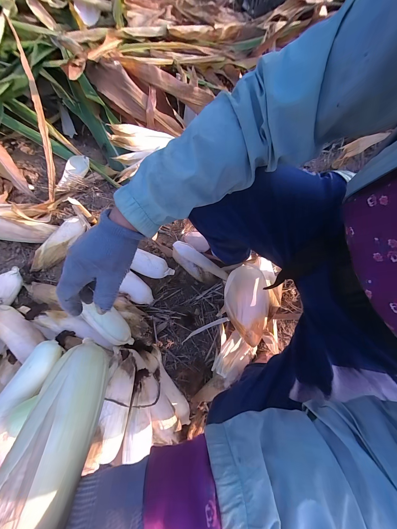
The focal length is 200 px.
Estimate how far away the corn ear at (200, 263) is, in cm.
61.9
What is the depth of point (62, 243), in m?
0.621
